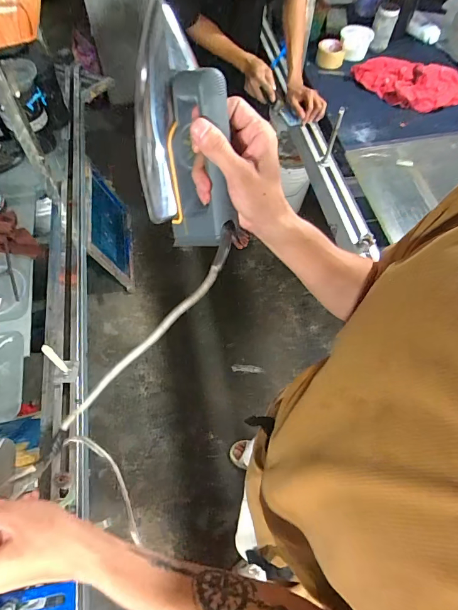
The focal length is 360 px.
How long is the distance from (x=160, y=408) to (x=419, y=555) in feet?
4.638

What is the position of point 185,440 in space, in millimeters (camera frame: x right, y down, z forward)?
(-182, 571, 1472)

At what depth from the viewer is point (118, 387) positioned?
5.003ft

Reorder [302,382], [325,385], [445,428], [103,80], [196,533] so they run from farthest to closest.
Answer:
1. [103,80]
2. [196,533]
3. [302,382]
4. [325,385]
5. [445,428]

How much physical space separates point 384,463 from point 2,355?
76.7 centimetres

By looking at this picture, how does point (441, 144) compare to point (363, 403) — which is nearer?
point (363, 403)

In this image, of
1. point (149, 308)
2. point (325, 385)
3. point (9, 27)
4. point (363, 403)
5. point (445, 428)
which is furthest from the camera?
point (149, 308)

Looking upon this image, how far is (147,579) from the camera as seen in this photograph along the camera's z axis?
1.013 feet

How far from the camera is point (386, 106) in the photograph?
1.202 meters

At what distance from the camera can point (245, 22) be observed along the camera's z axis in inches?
48.49

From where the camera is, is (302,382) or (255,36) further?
(255,36)

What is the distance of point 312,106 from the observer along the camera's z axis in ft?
3.586

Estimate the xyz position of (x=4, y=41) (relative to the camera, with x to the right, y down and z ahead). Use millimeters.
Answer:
(-401, -468, 660)

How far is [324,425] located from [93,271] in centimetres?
159.6

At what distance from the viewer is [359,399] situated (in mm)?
289

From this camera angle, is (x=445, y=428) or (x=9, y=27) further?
(x=9, y=27)

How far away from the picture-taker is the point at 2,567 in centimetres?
28.9

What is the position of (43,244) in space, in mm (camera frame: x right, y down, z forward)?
(-861, -276, 1668)

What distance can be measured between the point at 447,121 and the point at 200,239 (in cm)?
117.7

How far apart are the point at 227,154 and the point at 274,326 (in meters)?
1.440

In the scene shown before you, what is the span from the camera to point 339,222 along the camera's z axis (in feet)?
3.055

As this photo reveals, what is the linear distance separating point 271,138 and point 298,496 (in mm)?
343

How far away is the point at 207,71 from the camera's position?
1.058 ft
